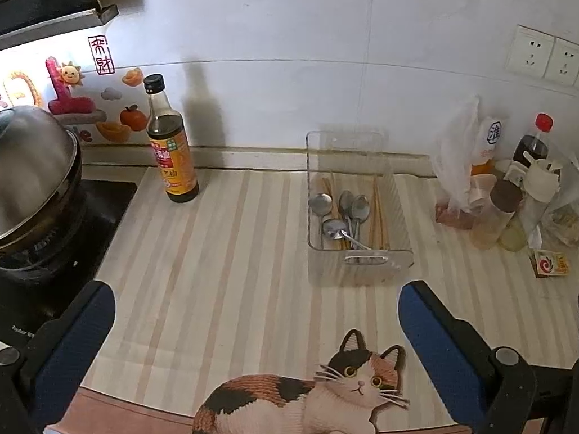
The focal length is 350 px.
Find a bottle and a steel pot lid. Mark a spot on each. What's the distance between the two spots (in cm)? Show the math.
Bottle: pixel (166, 131), depth ≈ 50.9 cm
Steel pot lid: pixel (3, 172), depth ≈ 38.7 cm
Offset in the image plane ≈ 22.5 cm
Depth offset = 50.9 − 38.7 = 12.2 cm
Distance = √(offset in the image plane² + depth offset²) = √(22.5² + 12.2²) = 25.6 cm
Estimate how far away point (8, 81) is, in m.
0.575
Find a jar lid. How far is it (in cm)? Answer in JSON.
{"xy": [506, 194], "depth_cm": 43.0}
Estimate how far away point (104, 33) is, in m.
0.497
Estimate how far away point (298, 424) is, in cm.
33.7
